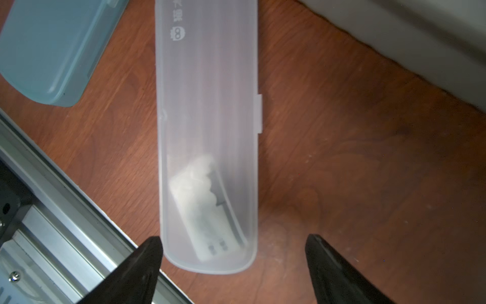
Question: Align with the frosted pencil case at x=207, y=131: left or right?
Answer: left

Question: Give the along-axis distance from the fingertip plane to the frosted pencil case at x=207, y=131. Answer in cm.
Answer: approx. 5.5 centimetres

